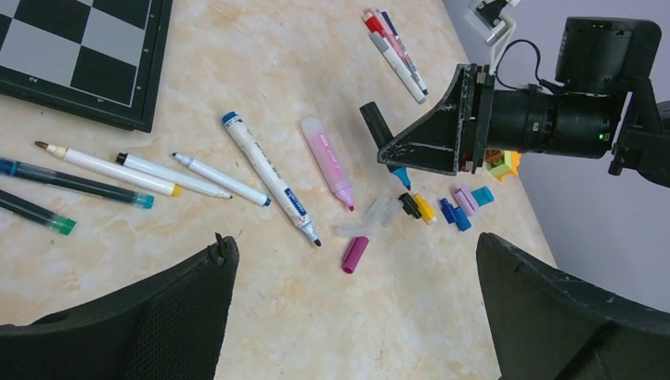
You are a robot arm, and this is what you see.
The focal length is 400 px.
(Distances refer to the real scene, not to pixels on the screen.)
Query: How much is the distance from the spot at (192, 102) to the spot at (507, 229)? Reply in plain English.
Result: The distance from the spot at (192, 102) to the spot at (507, 229) is 0.501 meters.
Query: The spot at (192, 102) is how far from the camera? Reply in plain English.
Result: The depth of the spot at (192, 102) is 0.343 meters.
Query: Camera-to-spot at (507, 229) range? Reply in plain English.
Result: Seen from the camera, the spot at (507, 229) lies at a depth of 0.622 meters.
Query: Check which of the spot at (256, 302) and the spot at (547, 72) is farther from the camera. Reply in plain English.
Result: Of the spot at (256, 302) and the spot at (547, 72), the one sitting further away is the spot at (547, 72).
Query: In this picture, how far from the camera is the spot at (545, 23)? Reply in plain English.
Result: The estimated depth of the spot at (545, 23) from the camera is 0.733 meters.
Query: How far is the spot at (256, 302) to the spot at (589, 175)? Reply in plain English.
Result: The estimated distance from the spot at (589, 175) to the spot at (256, 302) is 0.662 meters.
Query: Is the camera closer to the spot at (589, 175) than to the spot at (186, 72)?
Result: nope
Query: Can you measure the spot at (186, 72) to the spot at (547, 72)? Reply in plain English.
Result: Measured point to point, the spot at (186, 72) and the spot at (547, 72) are 0.669 meters apart.
